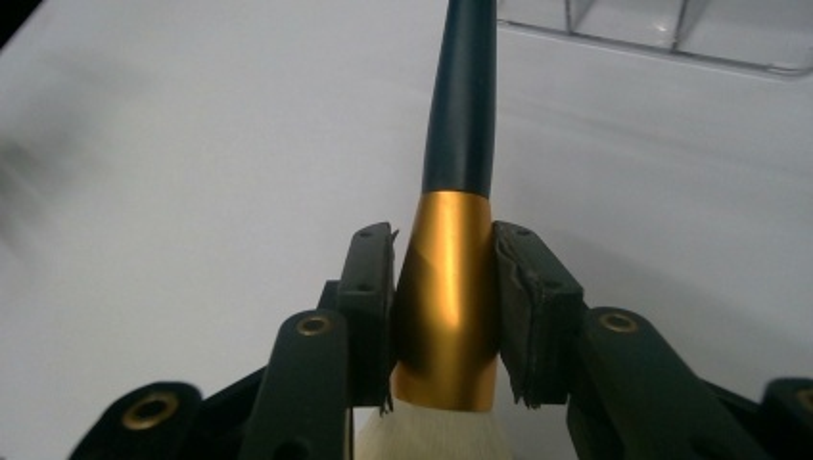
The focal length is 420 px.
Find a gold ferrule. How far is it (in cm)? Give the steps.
Position in the image: (443, 311)
Edges: (445, 192), (445, 409)
Size in pixels = 409 - 192 = 217 px
Real size ≈ 3.9 cm
Depth = focal length × real size / size in pixels = 420 × 3.9 / 217 = 7.5 cm
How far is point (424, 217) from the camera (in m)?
0.079
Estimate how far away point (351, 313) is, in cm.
6.3
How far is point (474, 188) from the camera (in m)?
0.078
